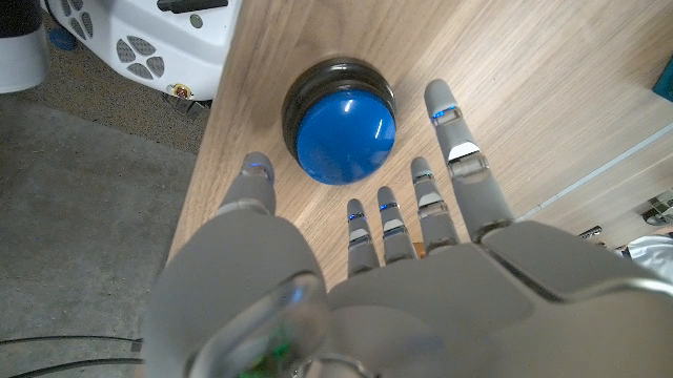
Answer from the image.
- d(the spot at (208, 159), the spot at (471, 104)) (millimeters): 224
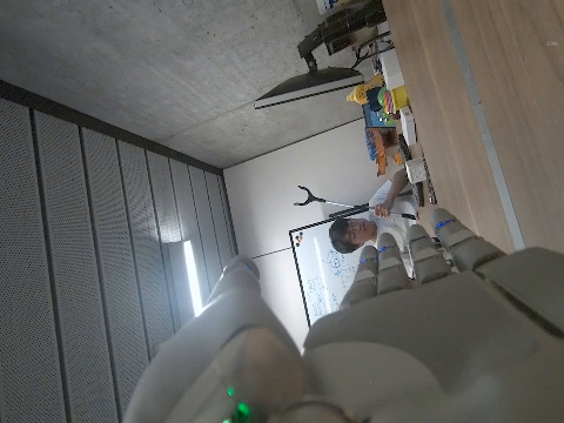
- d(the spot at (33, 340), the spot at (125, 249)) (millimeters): 538
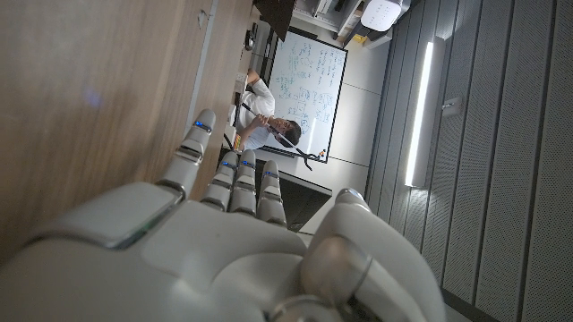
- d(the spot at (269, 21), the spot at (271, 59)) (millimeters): 1175
